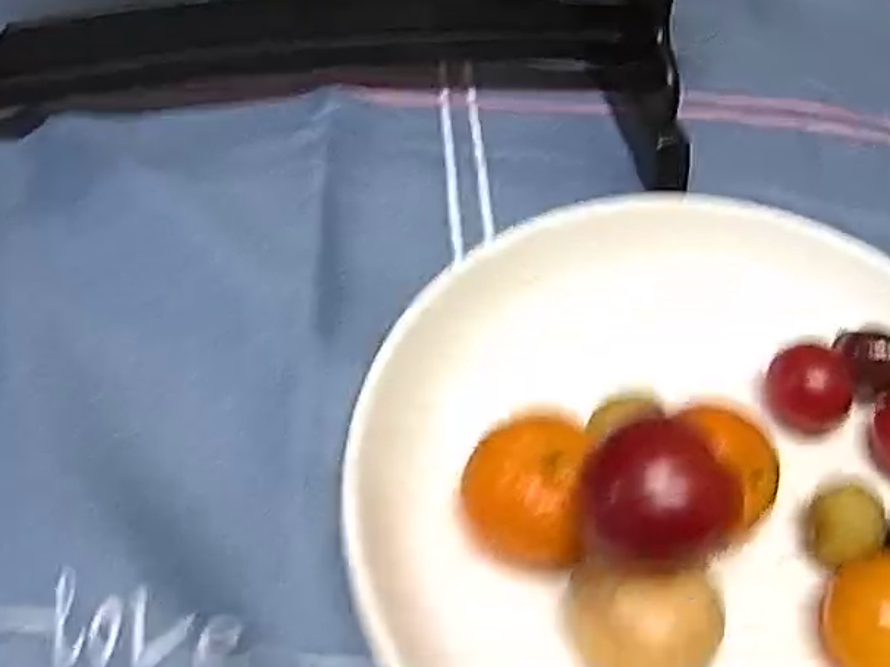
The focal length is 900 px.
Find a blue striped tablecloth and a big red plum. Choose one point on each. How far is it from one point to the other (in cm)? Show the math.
Blue striped tablecloth: pixel (104, 415), depth ≈ 29.5 cm
Big red plum: pixel (657, 488), depth ≈ 20.7 cm
Offset across the image ≈ 16.2 cm
Depth offset = 29.5 - 20.7 = 8.8 cm
Straight-line distance = sqrt(offset across the image^2 + depth offset^2) = sqrt(16.2^2 + 8.8^2) = 18.4 cm
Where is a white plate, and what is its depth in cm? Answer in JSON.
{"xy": [544, 298], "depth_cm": 30.7}
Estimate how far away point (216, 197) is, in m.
0.356
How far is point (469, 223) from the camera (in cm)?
35.7
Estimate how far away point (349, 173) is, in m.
0.368
